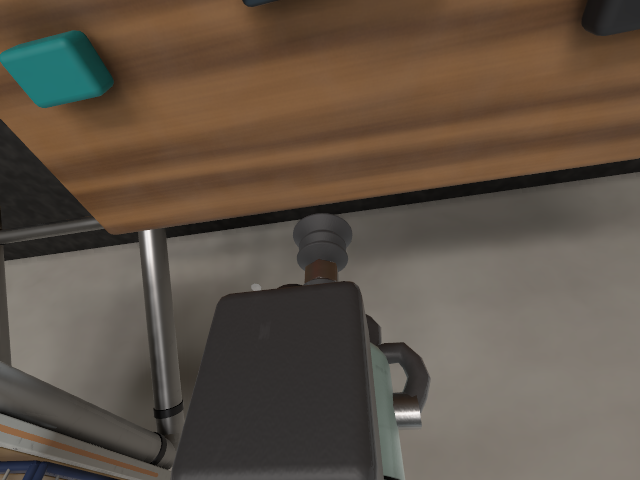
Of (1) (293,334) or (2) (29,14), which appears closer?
(1) (293,334)

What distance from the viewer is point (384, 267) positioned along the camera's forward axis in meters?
1.153

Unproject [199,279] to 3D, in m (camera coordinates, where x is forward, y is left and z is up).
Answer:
(1.294, 0.483, -0.158)

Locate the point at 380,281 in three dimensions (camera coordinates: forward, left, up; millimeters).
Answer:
(1116, -209, -143)

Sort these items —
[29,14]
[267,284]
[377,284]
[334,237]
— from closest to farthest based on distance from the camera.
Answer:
[334,237] → [29,14] → [377,284] → [267,284]

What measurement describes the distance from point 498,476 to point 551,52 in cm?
83.3

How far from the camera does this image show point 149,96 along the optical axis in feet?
0.877

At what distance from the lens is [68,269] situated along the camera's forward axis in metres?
1.506

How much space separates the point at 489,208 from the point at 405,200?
0.316 meters

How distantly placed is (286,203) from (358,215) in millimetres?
1040

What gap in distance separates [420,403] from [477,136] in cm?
27.1

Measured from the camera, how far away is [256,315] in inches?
2.55

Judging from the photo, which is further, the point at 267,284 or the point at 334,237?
the point at 267,284

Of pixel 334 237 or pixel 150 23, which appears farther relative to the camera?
pixel 150 23

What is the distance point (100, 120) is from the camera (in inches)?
11.14

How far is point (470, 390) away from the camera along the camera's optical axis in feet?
2.726

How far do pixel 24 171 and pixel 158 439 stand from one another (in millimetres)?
1256

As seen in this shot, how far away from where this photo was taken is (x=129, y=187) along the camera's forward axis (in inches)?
13.20

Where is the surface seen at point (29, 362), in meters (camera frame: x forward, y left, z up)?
(1.177, 1.058, -0.446)

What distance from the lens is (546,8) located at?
0.220 meters

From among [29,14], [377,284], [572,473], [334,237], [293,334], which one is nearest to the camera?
[293,334]

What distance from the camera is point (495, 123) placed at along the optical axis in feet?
0.918

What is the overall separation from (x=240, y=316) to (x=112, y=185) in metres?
0.341
